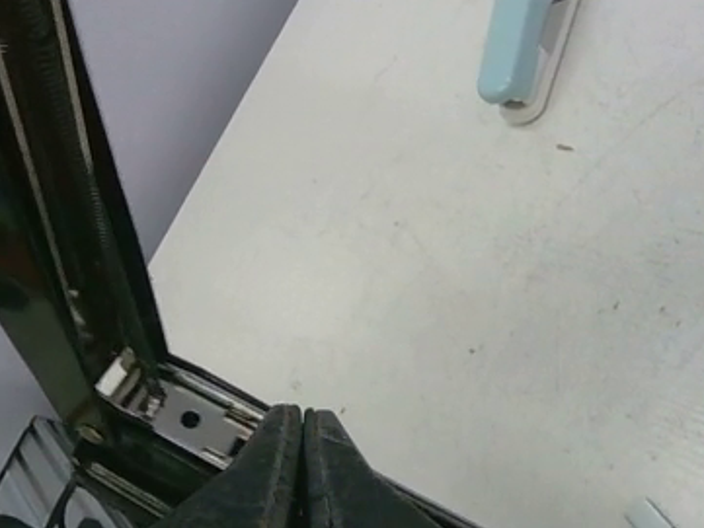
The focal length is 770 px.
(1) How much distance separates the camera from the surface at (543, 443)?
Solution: About 38.3cm from the camera.
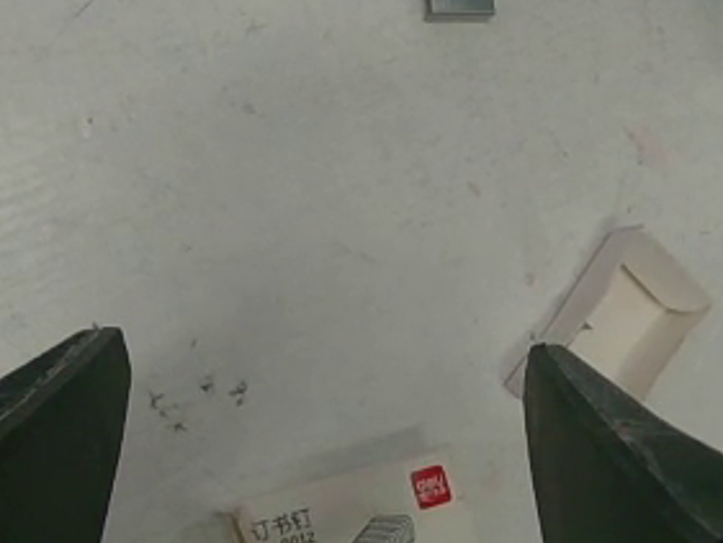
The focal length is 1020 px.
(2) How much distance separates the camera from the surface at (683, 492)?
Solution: About 8.9cm from the camera.
